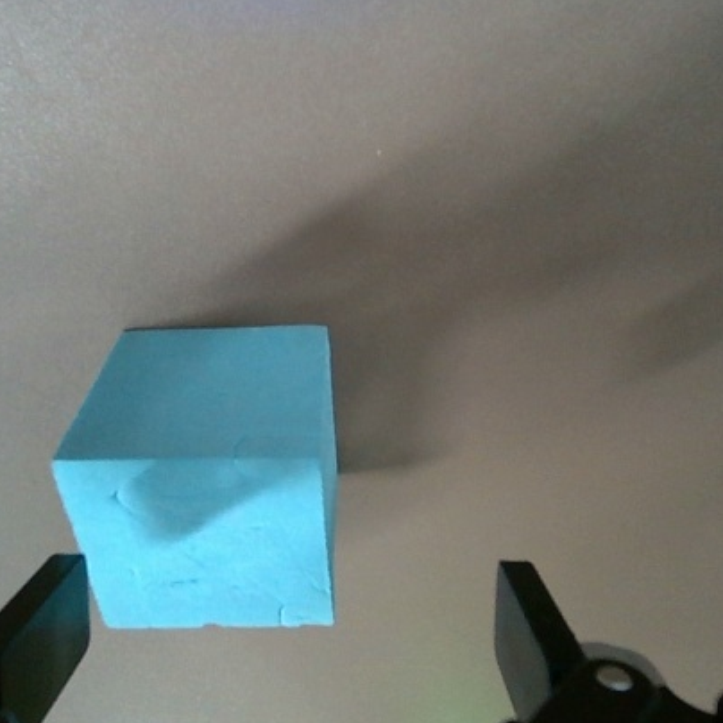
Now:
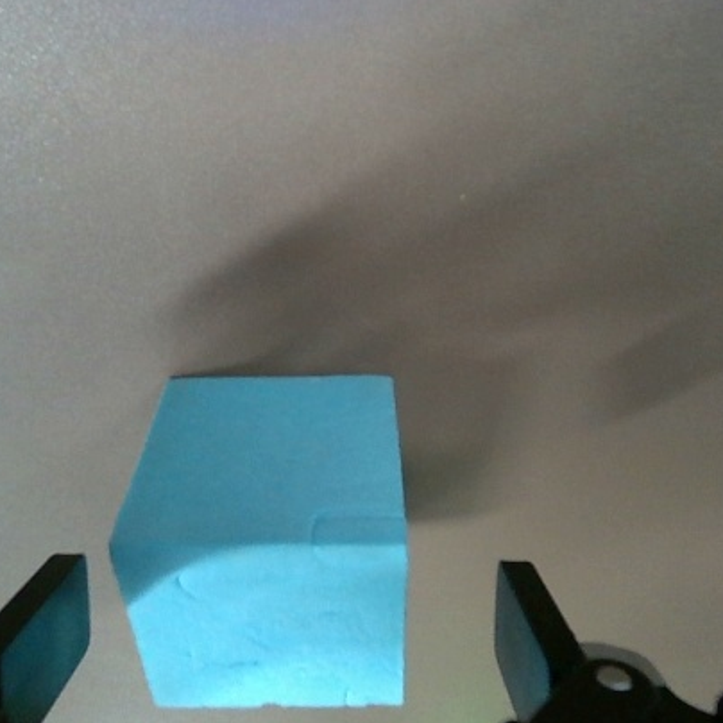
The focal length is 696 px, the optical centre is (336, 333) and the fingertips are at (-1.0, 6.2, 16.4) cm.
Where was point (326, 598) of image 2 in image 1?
[251, 513]
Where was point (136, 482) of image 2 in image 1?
[82, 413]
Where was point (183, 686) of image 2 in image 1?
[130, 606]
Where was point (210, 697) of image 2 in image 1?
[155, 617]
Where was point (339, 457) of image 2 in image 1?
[268, 390]
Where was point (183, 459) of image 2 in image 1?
[127, 394]
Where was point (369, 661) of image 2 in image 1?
[298, 578]
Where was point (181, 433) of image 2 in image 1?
[128, 374]
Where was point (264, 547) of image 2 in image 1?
[190, 463]
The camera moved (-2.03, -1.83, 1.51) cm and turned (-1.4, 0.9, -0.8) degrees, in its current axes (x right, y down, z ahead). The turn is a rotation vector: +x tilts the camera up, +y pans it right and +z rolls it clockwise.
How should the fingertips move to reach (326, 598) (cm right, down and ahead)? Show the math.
Same point in image 1: (251, 513)
Lens distortion: small
Corrected for the turn = (251, 513) rotated by (1.4, -0.9, 0.8) degrees = (238, 494)
Shift in y = 494 − 598 = -104 px
Pixels from centre = 494 − 333 = 161 px
Depth = (focal length × move down − pixels from centre × move ahead) ÷ shift = (696 × (-1.83) − 161 × 1.51) ÷ (-104) = (-1273.68 − 243.11) ÷ (-104) = -1516.79 ÷ (-104) = 14.6 cm
Right of the camera = (x − centre x) × depth ÷ focal length = (326 − 336) × 14.6 ÷ 696 = -0.2 cm
Down from the camera = (y − centre y) × depth ÷ focal length = (598 − 333) × 14.6 ÷ 696 = 5.6 cm
From the fingertips = (right, down, depth) − fingertips = (-0.2, 5.6, 14.6) − (-1.0, 6.2, 16.4) = (0.8, -0.6, -1.8) cm
Would closing now pinch that exact spot? yes
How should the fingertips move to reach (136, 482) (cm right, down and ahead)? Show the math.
Same point in image 1: (82, 413)
Lens distortion: small
Corrected for the turn = (82, 413) rotated by (1.4, -0.9, 0.8) degrees = (69, 393)
Shift in y = 393 − 482 = -89 px
Pixels from centre = 393 − 333 = 60 px
Depth = (focal length × move down − pixels from centre × move ahead) ÷ shift = (696 × (-1.83) − 60 × 1.51) ÷ (-89) = (-1273.68 − 90.6) ÷ (-89) = -1364.28 ÷ (-89) = 15.3 cm
Right of the camera = (x − centre x) × depth ÷ focal length = (136 − 336) × 15.3 ÷ 696 = -4.4 cm
Down from the camera = (y − centre y) × depth ÷ focal length = (482 − 333) × 15.3 ÷ 696 = 3.3 cm
From the fingertips = (right, down, depth) − fingertips = (-4.4, 3.3, 15.3) − (-1.0, 6.2, 16.4) = (-3.4, -2.9, -1.1) cm
Would closing now pinch that exact spot? no
